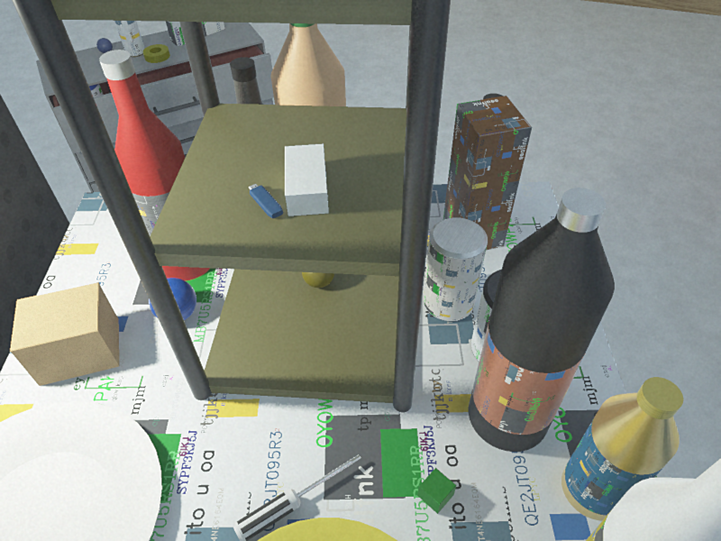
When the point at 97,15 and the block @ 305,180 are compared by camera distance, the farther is the block @ 305,180.
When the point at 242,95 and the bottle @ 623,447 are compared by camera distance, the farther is the point at 242,95.
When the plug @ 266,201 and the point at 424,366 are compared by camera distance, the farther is the point at 424,366.
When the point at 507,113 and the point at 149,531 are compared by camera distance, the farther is the point at 507,113.
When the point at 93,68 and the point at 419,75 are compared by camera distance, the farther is the point at 93,68.
